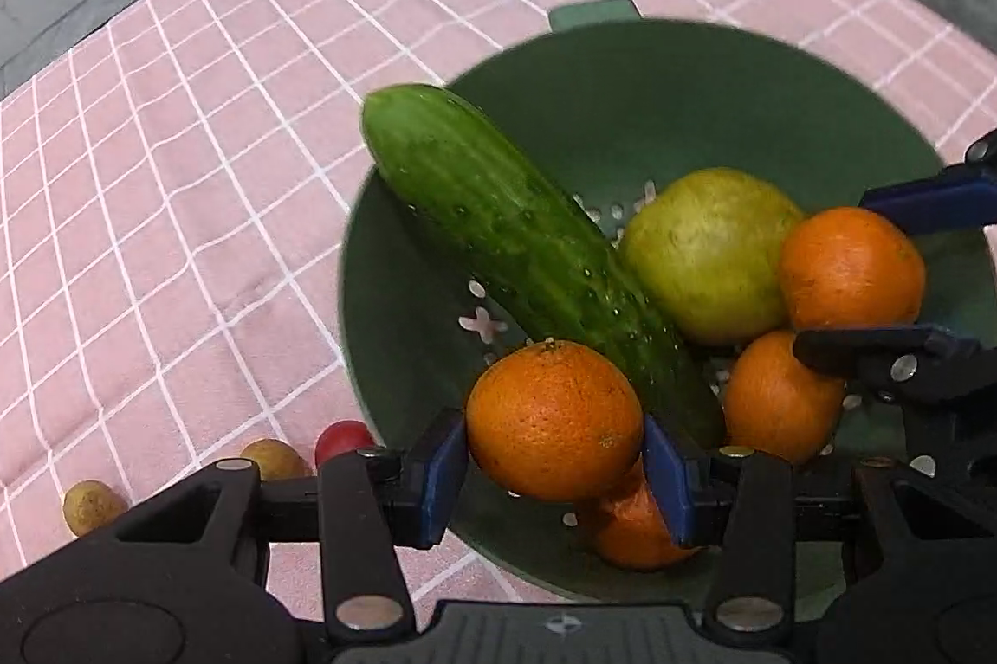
With 12 o'clock as straight ahead, which is closer to the direction of the yellow-green round fruit at pixel 705,246 for a viewer at the camera looking where it looks: 9 o'clock or 3 o'clock?

3 o'clock

Would a stick that only spans the distance from the camera to the orange at pixel 551,414 be long enough to touch the small red fruit at pixel 344,429 from the camera?

no

With x increasing toward the image's left edge, which of the small red fruit at pixel 344,429 or the cucumber has the larger x?

the small red fruit

Would cropping away the left half of the photo leave the small red fruit at pixel 344,429 in it?

no

Suppose the image is mirrored top-to-bottom; is the cucumber then positioned lower in it than the small red fruit at pixel 344,429?

yes

If this photo were rotated 360 degrees, which side would the yellow-green round fruit at pixel 705,246 be on, left or right?

right

